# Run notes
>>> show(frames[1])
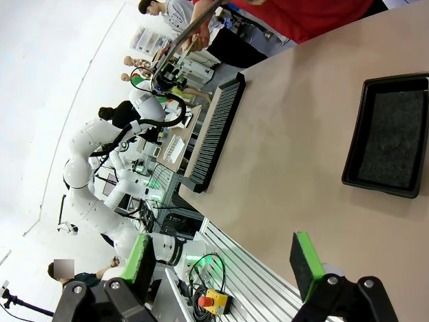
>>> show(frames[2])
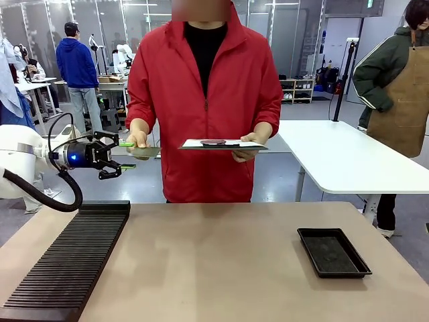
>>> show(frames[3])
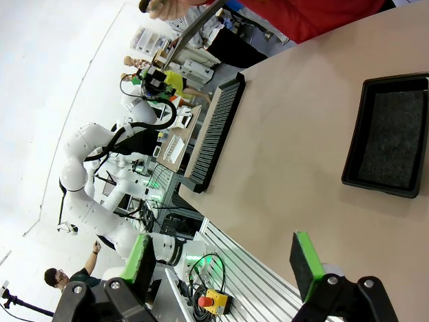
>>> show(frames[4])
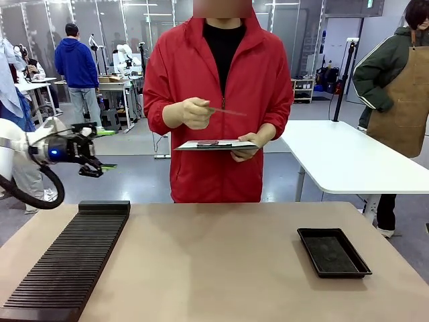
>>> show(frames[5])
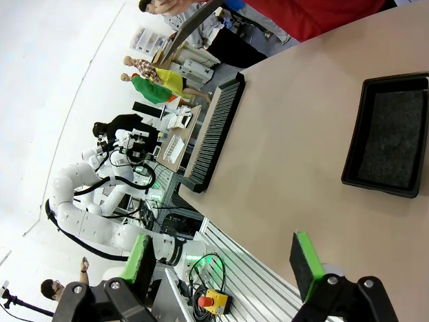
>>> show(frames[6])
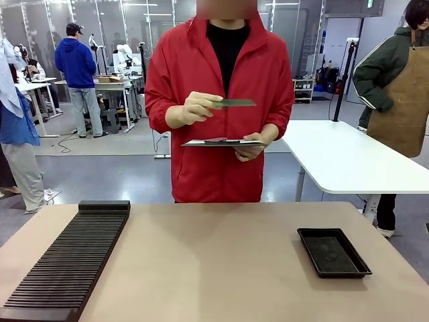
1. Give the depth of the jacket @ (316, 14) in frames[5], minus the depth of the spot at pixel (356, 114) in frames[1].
0.16m
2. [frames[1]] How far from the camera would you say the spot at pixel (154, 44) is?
4.54m
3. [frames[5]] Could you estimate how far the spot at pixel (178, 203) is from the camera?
2.24m
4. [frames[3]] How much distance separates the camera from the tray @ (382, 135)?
0.33m
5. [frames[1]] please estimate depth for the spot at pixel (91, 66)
4.32m
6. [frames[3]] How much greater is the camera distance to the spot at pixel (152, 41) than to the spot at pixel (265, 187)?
3.93m
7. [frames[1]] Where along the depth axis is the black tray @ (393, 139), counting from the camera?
0.31m
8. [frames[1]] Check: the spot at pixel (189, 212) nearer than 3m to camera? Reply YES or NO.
YES
